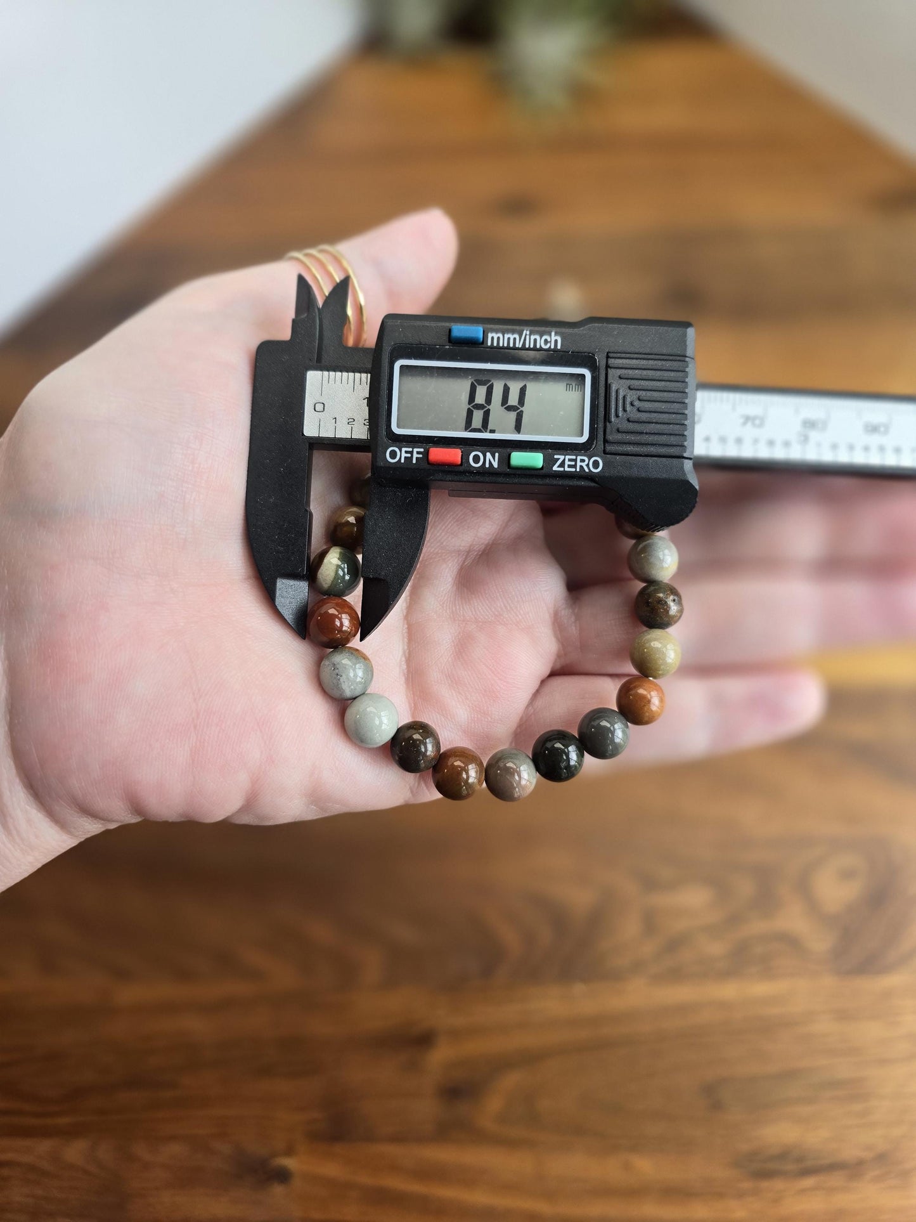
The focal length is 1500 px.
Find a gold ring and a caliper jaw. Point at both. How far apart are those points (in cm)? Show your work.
Gold ring: pixel (335, 275), depth ≈ 26.4 cm
Caliper jaw: pixel (290, 445), depth ≈ 24.7 cm
Gap across the image ≈ 3.2 cm
Depth gap = 26.4 - 24.7 = 1.7 cm
Straight-line distance = sqrt(gap across the image^2 + depth gap^2) = sqrt(3.2^2 + 1.7^2) = 3.6 cm
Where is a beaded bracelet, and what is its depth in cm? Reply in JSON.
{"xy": [502, 761], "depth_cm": 25.2}
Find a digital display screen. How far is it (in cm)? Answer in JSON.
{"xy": [491, 401], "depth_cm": 24.4}
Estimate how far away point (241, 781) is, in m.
0.243
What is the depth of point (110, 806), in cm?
24.3
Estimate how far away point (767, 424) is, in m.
0.263
